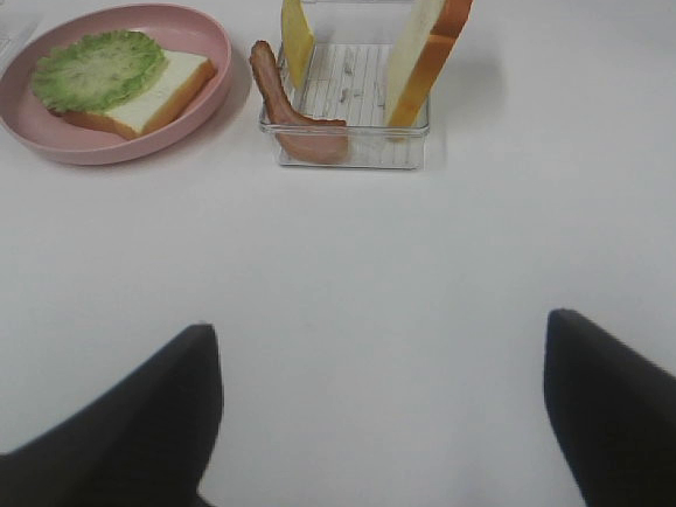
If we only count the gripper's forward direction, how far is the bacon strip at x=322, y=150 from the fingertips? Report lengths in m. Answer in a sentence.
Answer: For the fingertips to be even with the bacon strip at x=322, y=150, the arm must advance 0.350 m.
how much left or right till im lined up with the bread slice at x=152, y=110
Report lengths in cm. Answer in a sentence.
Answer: The TCP must translate sideways to align with the bread slice at x=152, y=110, by 17.8 cm to the left.
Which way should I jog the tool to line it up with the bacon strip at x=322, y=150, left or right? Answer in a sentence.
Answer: Compared with the jaws, the bacon strip at x=322, y=150 is off to the left.
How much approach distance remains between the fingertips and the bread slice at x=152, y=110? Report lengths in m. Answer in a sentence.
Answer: Along the gripper's pointing direction, the bread slice at x=152, y=110 lies ahead of the fingertips by 0.393 m.
